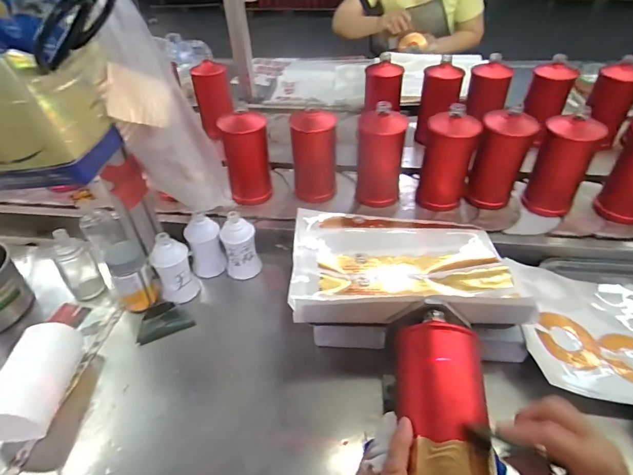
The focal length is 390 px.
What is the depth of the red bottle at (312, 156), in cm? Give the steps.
Endpoints: (312, 109), (312, 203)
Physical size ≈ 18.0 cm
Size in pixels = 203 - 109 = 94 px
Depth = focal length × physical size / size in pixels = 390 × 18.0 / 94 = 74.7 cm
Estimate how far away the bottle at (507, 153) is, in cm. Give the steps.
Endpoints: (517, 111), (476, 207)
Physical size ≈ 19.5 cm
Size in pixels = √((517 - 476)² + (207 - 111)²) = 104 px
Depth = focal length × physical size / size in pixels = 390 × 19.5 / 104 = 73.1 cm
